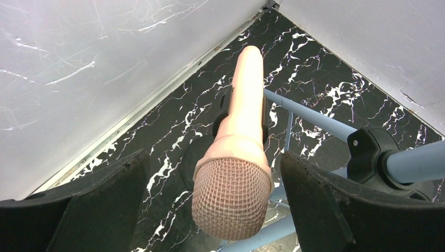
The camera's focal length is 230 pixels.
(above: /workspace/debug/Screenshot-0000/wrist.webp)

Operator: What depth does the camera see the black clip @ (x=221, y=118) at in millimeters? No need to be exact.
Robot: 169 mm
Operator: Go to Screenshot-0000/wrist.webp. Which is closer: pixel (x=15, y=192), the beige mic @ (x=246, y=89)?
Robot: The beige mic @ (x=246, y=89)
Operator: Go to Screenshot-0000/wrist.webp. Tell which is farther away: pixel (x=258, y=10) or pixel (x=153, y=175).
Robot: Pixel (x=258, y=10)
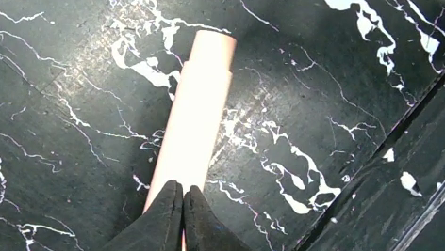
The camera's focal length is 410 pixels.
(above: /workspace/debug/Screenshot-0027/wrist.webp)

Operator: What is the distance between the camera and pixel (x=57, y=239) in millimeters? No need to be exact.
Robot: 291 mm
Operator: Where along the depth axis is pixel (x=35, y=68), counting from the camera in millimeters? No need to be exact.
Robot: 284 mm
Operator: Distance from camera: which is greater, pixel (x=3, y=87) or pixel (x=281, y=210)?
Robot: Pixel (x=281, y=210)
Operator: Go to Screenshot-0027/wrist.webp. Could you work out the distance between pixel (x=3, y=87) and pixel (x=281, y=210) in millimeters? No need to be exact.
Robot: 232 mm
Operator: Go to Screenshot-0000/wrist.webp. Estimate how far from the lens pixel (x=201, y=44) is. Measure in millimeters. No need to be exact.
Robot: 460 mm
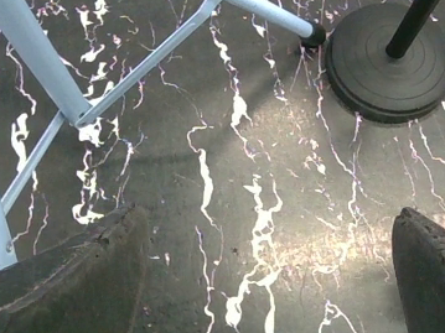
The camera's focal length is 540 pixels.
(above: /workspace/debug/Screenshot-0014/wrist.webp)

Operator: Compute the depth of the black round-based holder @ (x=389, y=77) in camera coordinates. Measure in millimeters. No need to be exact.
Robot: 432 mm
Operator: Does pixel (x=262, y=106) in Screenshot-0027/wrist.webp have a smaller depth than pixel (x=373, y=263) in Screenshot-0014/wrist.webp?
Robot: Yes
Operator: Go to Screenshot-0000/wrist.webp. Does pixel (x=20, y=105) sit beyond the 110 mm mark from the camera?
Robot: Yes
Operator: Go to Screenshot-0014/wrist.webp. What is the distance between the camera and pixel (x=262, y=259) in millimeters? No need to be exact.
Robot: 408 mm
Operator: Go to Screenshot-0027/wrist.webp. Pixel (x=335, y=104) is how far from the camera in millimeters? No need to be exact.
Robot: 343 mm
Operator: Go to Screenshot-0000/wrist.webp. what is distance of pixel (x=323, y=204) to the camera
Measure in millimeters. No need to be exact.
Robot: 89 mm
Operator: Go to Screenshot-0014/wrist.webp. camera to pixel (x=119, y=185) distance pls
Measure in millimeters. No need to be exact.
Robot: 432 mm
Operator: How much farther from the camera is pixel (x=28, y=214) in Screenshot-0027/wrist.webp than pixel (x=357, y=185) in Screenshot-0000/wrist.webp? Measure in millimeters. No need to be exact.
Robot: 195 mm
